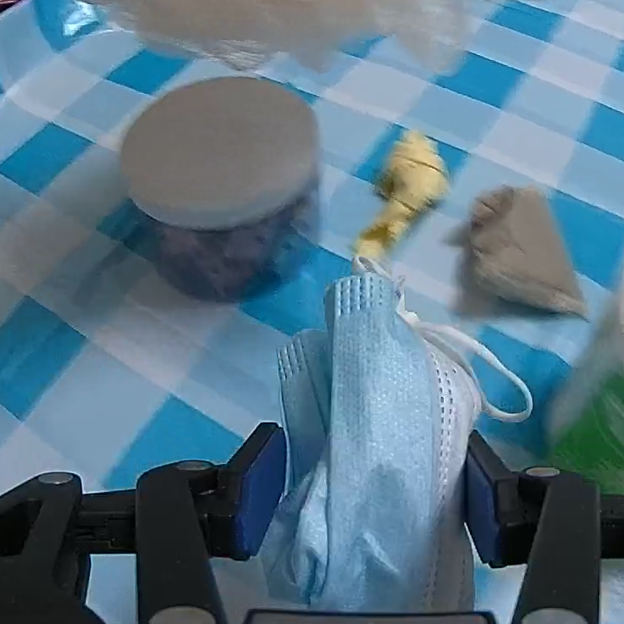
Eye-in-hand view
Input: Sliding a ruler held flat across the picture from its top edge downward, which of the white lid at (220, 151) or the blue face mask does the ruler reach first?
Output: the white lid
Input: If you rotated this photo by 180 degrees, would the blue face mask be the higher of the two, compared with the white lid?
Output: yes
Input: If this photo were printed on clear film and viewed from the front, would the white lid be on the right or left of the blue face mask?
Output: left
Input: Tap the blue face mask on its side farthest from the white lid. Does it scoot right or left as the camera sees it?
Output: left
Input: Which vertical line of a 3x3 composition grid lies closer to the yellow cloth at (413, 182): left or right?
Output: right
